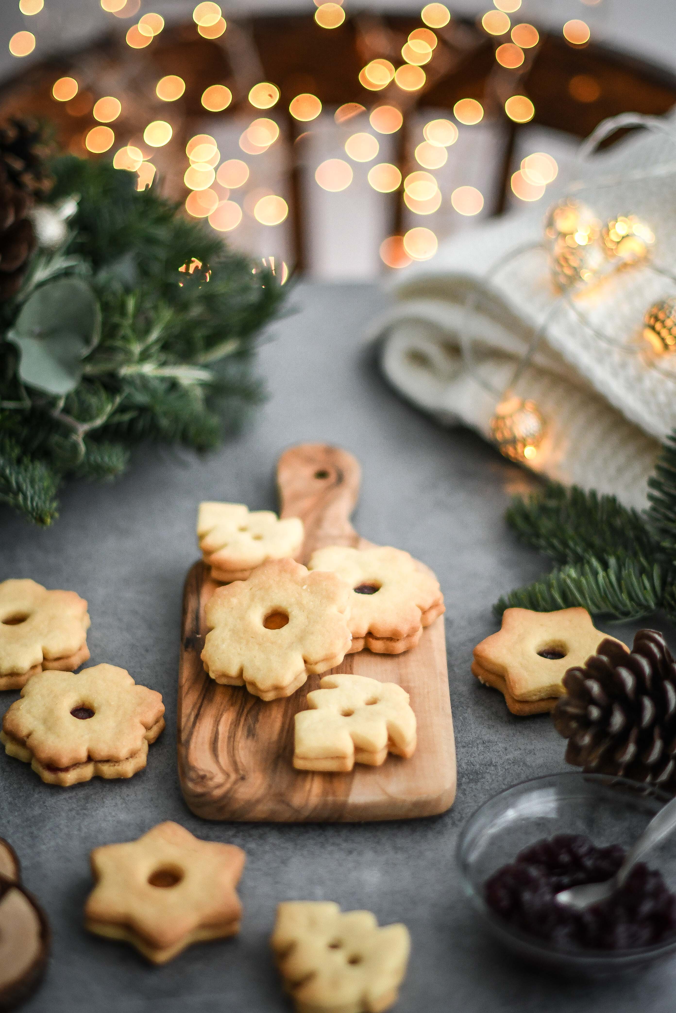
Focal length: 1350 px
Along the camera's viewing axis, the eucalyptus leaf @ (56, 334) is 685 mm out.
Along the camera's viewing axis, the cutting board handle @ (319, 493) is 735 mm out.
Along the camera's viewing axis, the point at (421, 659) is 627 mm out.
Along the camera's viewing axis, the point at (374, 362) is 894 mm out.
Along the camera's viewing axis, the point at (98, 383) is 709 mm out.
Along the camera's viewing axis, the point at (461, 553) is 718 mm out.
